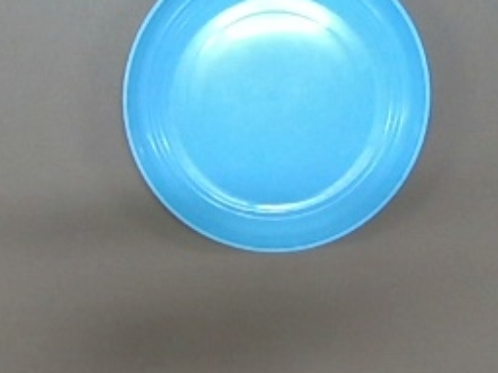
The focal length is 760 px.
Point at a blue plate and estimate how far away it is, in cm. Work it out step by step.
Location: (278, 94)
Opposite edges: (124, 97), (428, 97)
Apparent span = 428 - 124 = 304 px
Real span ~ 19.7 cm
Depth = focal length * real span / apparent span = 760 * 19.7 / 304 = 49.2 cm
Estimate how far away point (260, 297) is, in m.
0.544
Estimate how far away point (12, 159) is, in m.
0.520
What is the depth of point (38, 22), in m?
0.499
